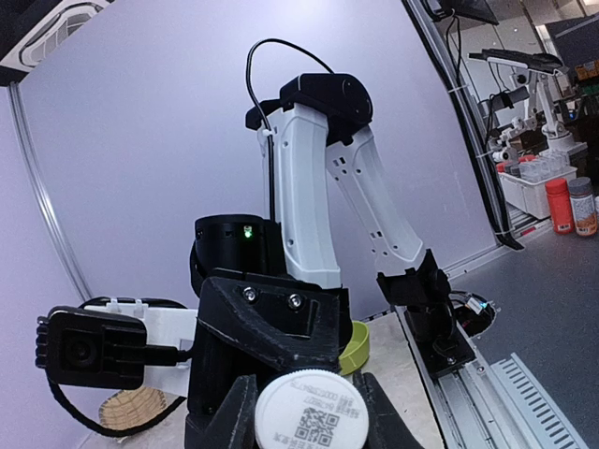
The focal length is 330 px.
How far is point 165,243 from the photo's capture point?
2.371 feet

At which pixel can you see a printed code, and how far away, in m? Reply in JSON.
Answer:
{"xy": [308, 412], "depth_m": 0.065}

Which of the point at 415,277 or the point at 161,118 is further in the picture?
the point at 161,118

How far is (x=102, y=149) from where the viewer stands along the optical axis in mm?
689

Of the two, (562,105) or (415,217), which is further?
(562,105)

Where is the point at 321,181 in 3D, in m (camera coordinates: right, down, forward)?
(0.020, -0.042, 0.310)

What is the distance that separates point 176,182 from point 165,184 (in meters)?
0.03

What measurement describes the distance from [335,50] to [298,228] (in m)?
0.49

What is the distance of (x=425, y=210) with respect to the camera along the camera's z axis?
0.66 meters

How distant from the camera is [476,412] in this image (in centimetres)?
30.1

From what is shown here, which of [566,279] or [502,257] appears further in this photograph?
[502,257]

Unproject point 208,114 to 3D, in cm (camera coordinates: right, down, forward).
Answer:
(-19.6, -23.4, 65.7)

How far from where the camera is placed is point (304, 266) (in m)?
0.28

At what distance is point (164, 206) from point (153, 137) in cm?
15.7

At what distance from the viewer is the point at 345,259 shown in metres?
0.69

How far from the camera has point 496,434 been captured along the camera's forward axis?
256 mm

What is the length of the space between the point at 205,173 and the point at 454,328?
22.13 inches

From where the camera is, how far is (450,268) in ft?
2.15
